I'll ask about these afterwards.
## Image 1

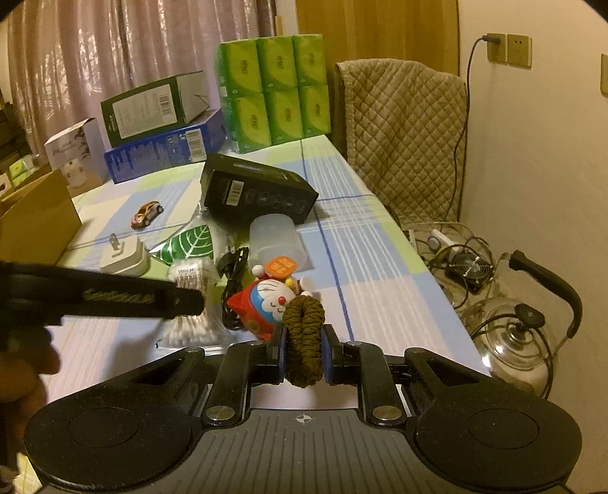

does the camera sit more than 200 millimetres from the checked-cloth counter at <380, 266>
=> Yes
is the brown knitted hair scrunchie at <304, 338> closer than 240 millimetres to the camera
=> Yes
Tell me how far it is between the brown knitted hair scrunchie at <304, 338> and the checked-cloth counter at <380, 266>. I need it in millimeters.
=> 175 millimetres
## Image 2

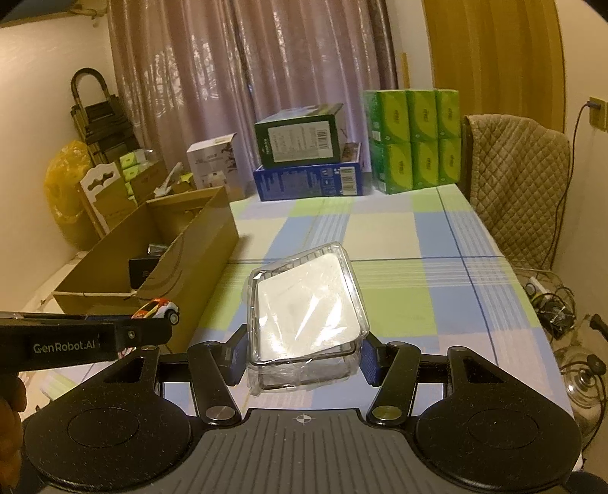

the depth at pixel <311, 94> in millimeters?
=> 1464 millimetres
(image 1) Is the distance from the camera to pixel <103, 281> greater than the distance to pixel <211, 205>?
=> No
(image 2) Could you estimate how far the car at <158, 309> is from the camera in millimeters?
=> 188 millimetres
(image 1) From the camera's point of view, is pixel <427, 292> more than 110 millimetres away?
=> Yes
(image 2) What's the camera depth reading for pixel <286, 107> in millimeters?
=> 1515 millimetres
